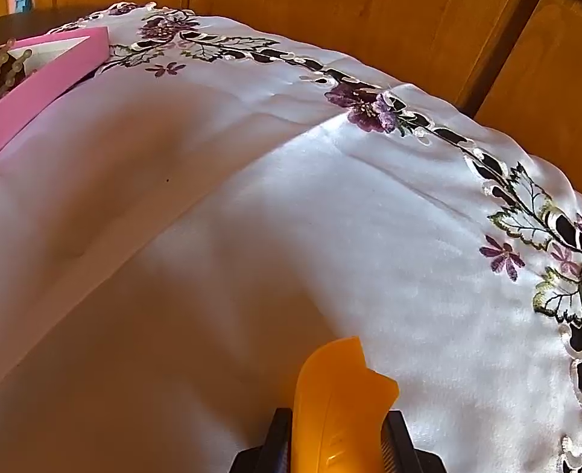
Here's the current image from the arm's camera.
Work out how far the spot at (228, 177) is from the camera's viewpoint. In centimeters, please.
It's roughly 18.1 cm from the lens.

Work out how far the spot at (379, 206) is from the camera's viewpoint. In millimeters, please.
Roughly 187 mm.

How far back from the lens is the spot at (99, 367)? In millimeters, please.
112 mm.

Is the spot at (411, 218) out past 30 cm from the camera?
nope

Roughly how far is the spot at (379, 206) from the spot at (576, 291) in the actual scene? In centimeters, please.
Estimated: 13.7 cm.

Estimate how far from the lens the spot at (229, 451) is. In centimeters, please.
About 10.2 cm from the camera.

